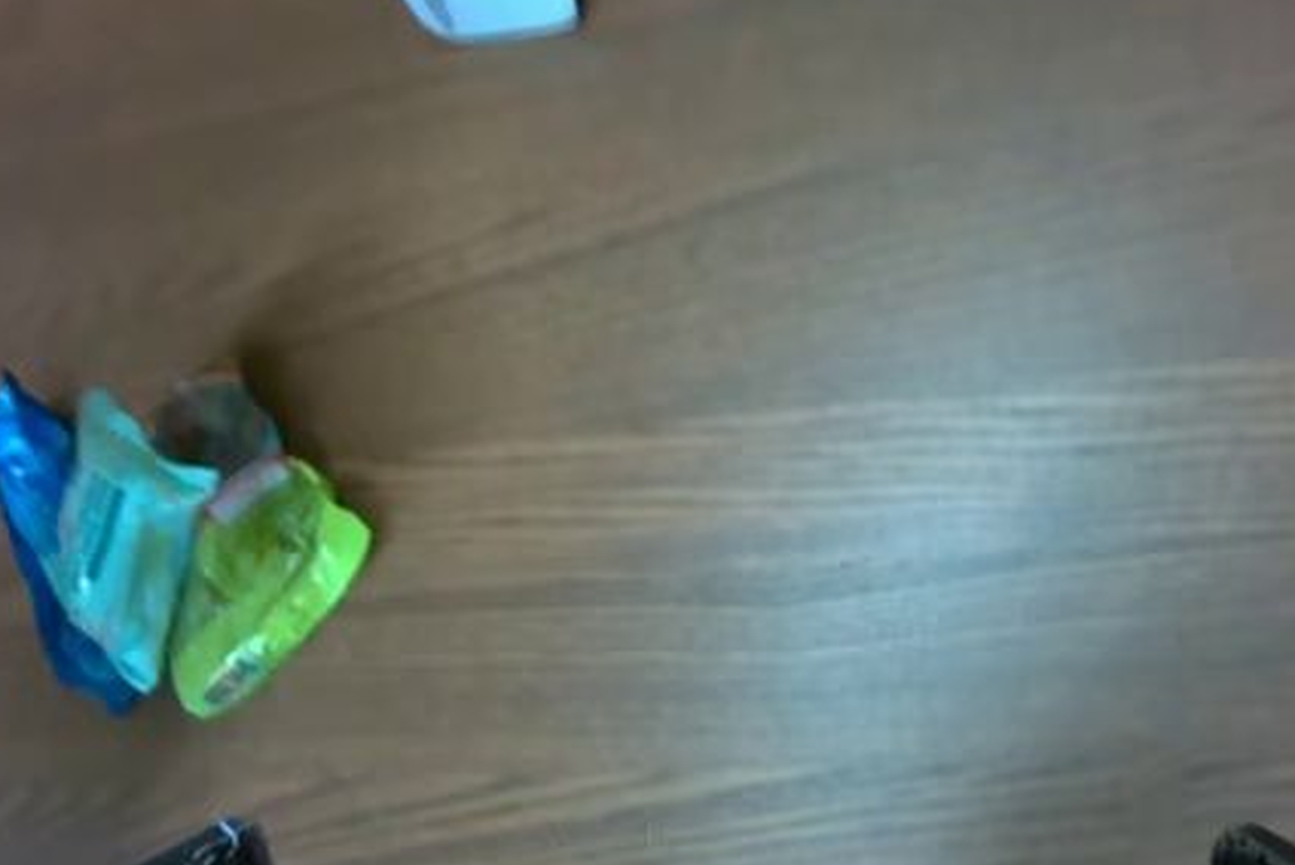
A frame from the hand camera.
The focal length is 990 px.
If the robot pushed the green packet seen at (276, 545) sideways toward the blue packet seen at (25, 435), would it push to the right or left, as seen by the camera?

left

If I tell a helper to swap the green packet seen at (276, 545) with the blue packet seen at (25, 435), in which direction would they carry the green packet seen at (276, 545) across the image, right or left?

left

